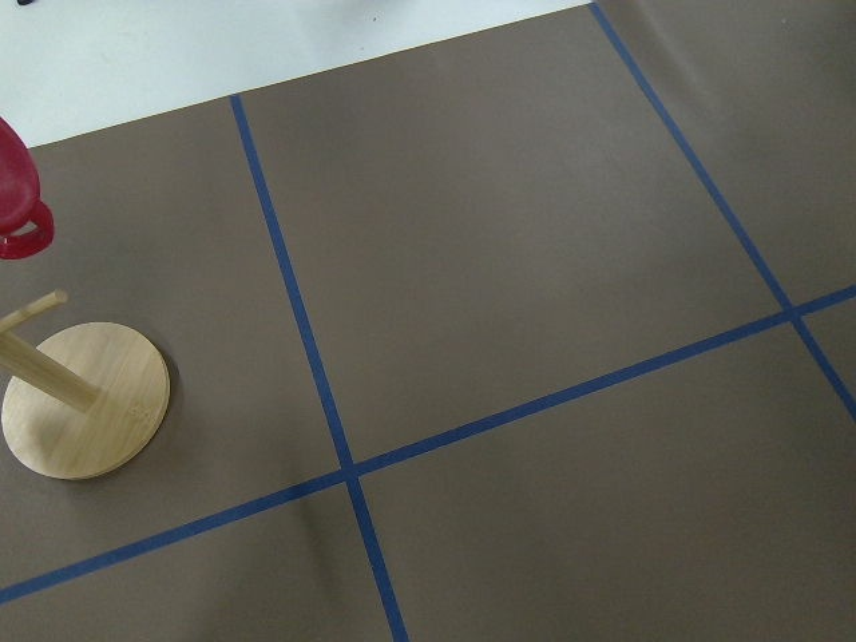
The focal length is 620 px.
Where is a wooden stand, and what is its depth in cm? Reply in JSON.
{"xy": [87, 395], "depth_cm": 47.8}
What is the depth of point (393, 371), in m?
0.514
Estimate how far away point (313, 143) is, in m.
0.605
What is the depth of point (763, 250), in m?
0.563
